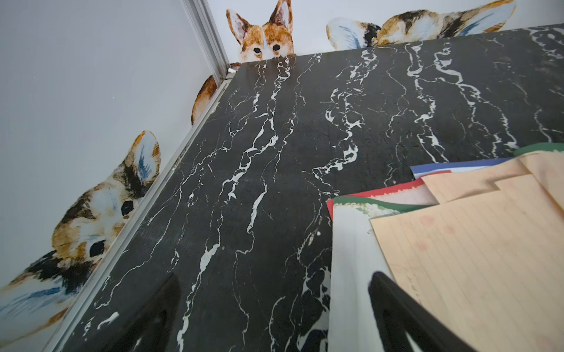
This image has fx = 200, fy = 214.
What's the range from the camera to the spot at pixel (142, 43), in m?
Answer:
Relative to the camera, the spot at pixel (142, 43) sits at a depth of 0.316 meters.
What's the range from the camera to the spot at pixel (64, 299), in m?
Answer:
Relative to the camera, the spot at pixel (64, 299) sits at a depth of 0.241 meters.
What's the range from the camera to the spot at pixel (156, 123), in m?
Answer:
Relative to the camera, the spot at pixel (156, 123) sits at a depth of 0.344 meters.
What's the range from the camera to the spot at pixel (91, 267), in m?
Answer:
Relative to the camera, the spot at pixel (91, 267) sits at a depth of 0.264 meters.
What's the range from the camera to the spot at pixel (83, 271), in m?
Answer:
Relative to the camera, the spot at pixel (83, 271) sits at a depth of 0.258 meters.
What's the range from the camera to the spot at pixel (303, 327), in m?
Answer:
Relative to the camera, the spot at pixel (303, 327) sits at a depth of 0.148 meters.
